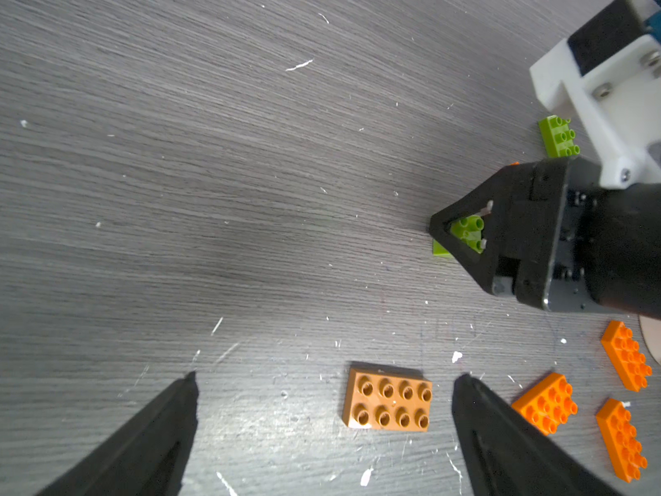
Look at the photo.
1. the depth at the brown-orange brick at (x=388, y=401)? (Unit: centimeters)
19.3 cm
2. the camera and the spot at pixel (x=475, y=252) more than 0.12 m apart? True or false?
True
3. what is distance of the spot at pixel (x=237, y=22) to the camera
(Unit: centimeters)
18.1 cm
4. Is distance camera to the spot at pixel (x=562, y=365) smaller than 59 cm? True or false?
True
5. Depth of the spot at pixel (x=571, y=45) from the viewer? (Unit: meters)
0.146 m
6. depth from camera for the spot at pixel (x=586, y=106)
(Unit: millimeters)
139 mm
